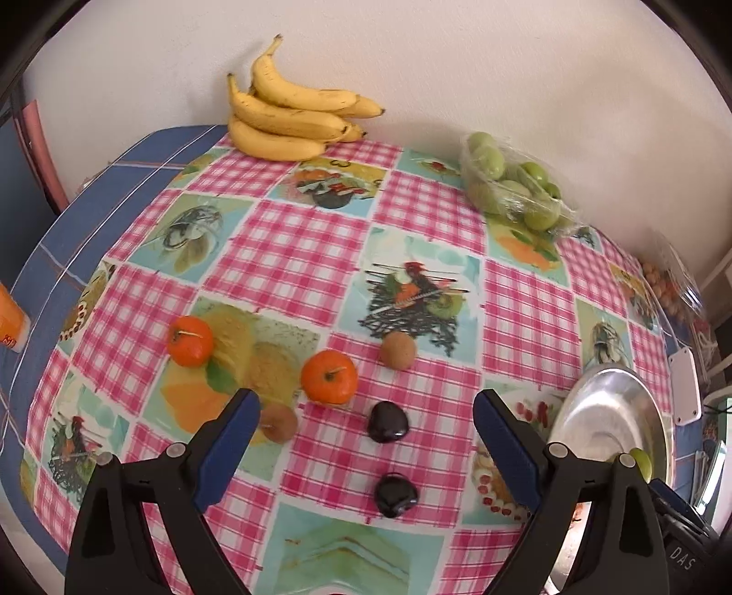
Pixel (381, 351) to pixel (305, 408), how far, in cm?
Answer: 6.7
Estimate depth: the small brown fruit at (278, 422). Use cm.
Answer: 15.5
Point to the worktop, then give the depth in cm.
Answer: (293, 256), 24.6 cm
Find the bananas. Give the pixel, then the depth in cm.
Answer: (288, 119), 28.5 cm
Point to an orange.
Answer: (189, 341)
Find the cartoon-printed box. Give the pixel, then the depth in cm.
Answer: not in frame
